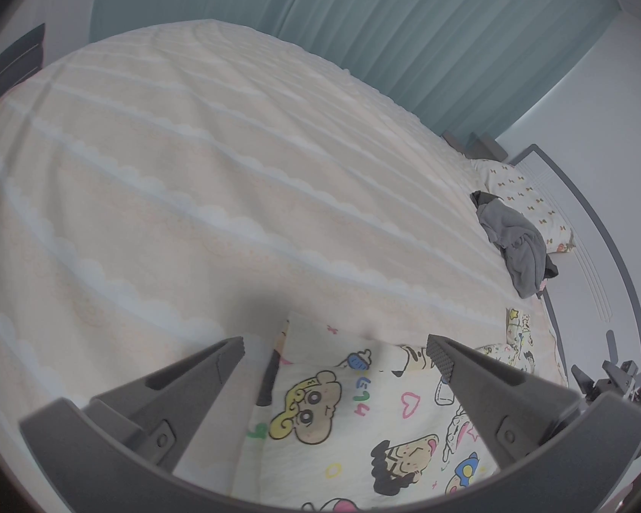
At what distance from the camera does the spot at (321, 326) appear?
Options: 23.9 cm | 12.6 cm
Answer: 12.6 cm
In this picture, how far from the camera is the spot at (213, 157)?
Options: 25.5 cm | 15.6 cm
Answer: 15.6 cm
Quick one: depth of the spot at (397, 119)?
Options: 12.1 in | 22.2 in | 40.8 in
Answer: 22.2 in
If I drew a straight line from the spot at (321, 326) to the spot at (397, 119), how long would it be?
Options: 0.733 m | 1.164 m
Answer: 0.733 m
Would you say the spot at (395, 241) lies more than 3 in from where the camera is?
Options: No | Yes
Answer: Yes
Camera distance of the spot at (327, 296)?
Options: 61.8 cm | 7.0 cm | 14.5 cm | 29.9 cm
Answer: 14.5 cm
